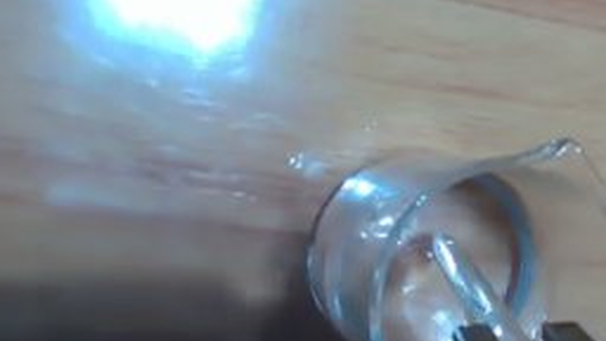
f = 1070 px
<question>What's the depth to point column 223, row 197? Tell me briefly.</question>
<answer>Along the camera's viewing axis, point column 223, row 197 is 39.8 cm out.</answer>
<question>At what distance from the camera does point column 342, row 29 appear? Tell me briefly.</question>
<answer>From the lens, point column 342, row 29 is about 40.3 cm away.</answer>
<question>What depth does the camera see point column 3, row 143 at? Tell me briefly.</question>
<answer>The z-distance from the camera to point column 3, row 143 is 38.3 cm.</answer>
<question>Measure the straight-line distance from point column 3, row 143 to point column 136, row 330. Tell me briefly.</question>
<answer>distance from point column 3, row 143 to point column 136, row 330 is roughly 8.2 cm</answer>
